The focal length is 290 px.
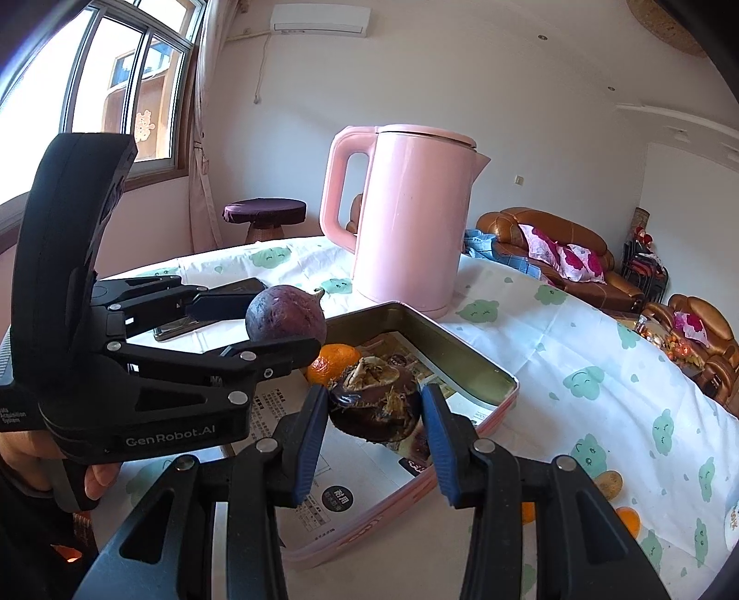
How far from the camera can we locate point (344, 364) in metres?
0.20

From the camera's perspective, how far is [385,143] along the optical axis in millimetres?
273

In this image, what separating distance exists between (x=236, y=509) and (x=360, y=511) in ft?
0.38

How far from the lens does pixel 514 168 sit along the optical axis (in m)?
2.25

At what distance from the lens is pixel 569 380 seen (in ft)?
0.89

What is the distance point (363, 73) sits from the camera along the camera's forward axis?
1.68 m

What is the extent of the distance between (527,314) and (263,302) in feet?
1.08

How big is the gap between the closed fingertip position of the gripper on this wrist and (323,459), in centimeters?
7.7

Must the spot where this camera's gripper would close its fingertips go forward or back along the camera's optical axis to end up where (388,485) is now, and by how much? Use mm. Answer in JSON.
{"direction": "forward", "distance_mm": 27}

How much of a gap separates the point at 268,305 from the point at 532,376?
0.888 feet

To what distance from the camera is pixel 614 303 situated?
202.8cm

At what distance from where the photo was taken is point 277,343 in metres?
0.13

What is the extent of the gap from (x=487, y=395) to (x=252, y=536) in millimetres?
216

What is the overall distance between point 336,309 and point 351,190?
2.15m

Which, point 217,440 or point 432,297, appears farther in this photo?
point 432,297

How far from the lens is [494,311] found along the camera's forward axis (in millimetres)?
363

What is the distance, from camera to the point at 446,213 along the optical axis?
28.9cm

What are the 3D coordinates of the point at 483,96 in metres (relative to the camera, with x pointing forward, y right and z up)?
(1.858, 1.010, 2.031)

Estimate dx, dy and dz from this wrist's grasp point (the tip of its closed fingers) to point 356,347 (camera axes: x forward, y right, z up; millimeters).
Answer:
(149, -17, 7)

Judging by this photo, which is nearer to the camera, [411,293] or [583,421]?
[583,421]

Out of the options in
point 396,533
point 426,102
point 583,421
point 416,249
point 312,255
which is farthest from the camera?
point 426,102

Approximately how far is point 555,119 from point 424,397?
3.42 meters

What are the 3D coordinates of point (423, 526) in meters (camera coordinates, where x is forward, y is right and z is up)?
(0.134, 0.030, -0.125)

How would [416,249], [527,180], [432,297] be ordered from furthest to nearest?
[527,180] > [432,297] > [416,249]

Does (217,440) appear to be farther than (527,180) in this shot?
No

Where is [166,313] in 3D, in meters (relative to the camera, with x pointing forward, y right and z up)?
(0.132, -0.120, 0.002)

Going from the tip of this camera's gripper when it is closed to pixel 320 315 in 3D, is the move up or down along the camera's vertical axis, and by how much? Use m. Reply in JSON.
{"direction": "up", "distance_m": 0.038}
